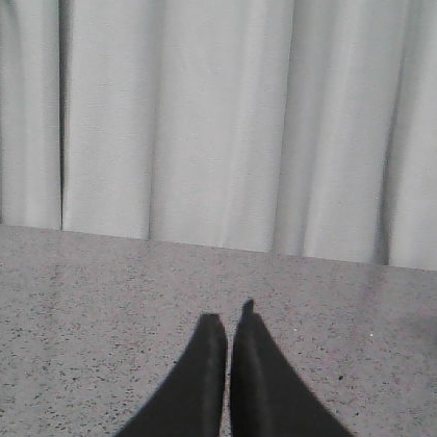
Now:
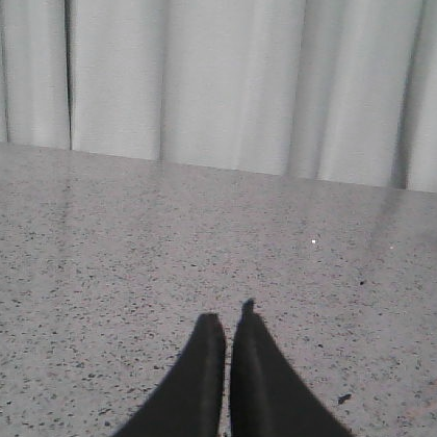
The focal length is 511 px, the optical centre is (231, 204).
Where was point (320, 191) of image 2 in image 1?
[304, 270]
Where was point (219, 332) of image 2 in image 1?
on the gripper
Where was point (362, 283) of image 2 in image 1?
[341, 378]
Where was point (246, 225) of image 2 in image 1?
[229, 312]
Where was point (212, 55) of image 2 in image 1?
[199, 140]
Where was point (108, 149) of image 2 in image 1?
[98, 229]
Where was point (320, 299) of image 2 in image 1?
hidden
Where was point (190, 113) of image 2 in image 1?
[178, 193]
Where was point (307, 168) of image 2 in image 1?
[292, 244]
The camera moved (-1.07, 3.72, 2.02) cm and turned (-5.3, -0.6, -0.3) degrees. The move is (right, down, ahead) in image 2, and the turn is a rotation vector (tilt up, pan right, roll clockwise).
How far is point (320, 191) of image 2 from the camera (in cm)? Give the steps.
Same point in image 1: (304, 270)
Lens distortion: small
Corrected for the turn = (304, 270) rotated by (5.3, 0.6, 0.3) degrees = (309, 223)
Disparity in y = 223 - 191 = 32 px
Pixels from centre = 223 - 204 = 19 px
Depth = (focal length * move down - pixels from centre * move ahead) / disparity = (511 * 3.72 - 19 * 2.02) / 32 = (1900.92 - 38.38) / 32 = 1862.54 / 32 = 58.2 cm
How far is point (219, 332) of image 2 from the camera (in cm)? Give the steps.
Same point in image 1: it moves with the camera, so can't triangulate
Depth by eye ~ 10.1 cm
